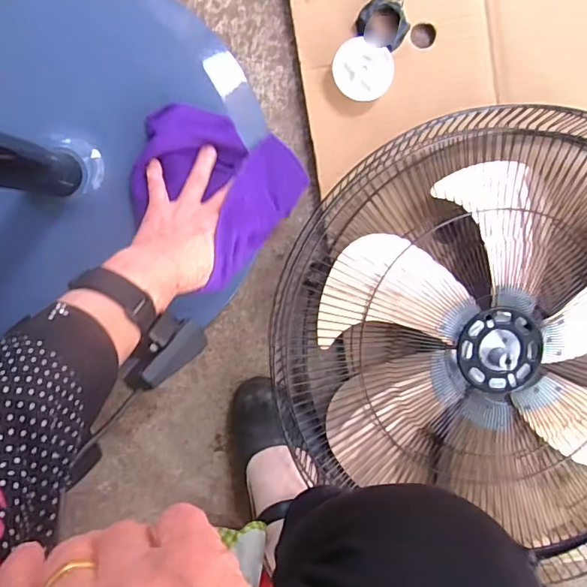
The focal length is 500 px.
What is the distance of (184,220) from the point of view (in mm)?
465

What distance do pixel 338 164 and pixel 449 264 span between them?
16.4 cm

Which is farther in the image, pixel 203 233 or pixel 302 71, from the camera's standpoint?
pixel 302 71

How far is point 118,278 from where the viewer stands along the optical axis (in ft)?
1.26

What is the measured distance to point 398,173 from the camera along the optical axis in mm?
536

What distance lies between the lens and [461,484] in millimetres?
573

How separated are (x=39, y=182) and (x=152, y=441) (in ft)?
1.03

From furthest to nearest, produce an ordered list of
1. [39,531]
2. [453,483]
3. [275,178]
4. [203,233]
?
1. [453,483]
2. [275,178]
3. [203,233]
4. [39,531]

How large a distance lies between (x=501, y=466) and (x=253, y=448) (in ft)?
0.93

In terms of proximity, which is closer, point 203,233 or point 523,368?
point 203,233

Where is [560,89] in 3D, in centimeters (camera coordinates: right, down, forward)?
(30.4, -23.2, 57.0)

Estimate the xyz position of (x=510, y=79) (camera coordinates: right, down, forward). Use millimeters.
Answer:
(245, -241, 565)

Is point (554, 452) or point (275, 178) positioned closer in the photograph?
point (275, 178)

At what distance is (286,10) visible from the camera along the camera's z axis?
545mm

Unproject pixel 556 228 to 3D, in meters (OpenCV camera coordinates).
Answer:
(0.291, -0.072, 0.555)

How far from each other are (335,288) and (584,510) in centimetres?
39.0

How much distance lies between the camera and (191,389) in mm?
593

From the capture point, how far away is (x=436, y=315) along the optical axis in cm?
55.1

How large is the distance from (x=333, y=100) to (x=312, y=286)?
0.20 meters

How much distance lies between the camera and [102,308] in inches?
14.28

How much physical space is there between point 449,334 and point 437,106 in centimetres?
25.2

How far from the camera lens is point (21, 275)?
536 millimetres

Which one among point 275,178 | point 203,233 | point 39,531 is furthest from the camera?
point 275,178
